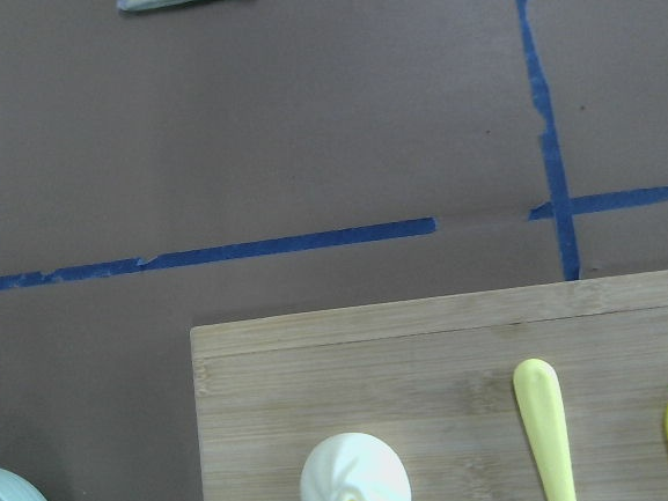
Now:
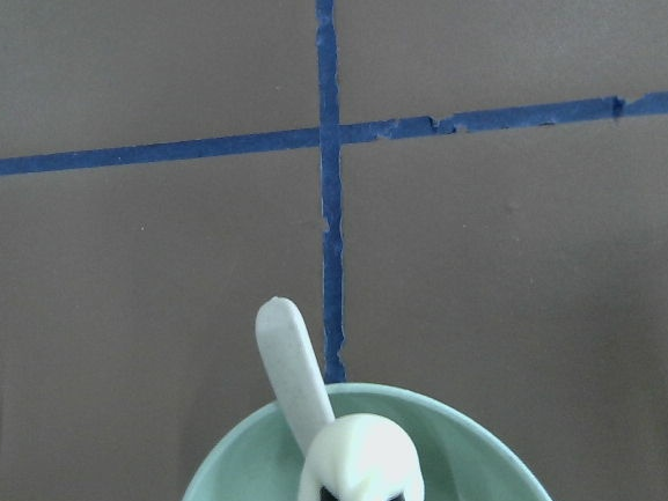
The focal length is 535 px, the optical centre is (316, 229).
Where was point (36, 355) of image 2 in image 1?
out of view
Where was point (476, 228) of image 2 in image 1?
[65, 346]
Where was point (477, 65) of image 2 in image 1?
[68, 236]
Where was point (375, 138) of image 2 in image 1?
[11, 286]
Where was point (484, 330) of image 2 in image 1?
[69, 412]
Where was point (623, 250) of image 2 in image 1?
[142, 358]
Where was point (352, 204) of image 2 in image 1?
out of view
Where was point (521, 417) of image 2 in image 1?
[87, 465]
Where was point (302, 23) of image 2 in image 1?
out of view
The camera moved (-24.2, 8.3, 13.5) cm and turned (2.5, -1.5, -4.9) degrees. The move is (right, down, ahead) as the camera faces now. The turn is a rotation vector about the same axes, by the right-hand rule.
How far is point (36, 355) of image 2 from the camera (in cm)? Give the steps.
Match in image 1: out of view, so can't triangulate
Depth by eye ≈ 27.6 cm
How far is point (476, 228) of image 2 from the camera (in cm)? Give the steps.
Match in image 1: (65, 346)
Lens distortion: small
Corrected for the turn = (65, 346) rotated by (-2.5, 1.5, 4.9) degrees = (70, 348)
Disparity in x = 70 - 476 = -406 px
Pixels from centre = 70 - 316 = -246 px
Depth = (focal length * move right - pixels from centre * move ahead) / disparity = (535 * (-24.2) - (-246) * 13.5) / (-406) = (-12947 - (-3321)) / (-406) = -9626 / (-406) = 23.7 cm
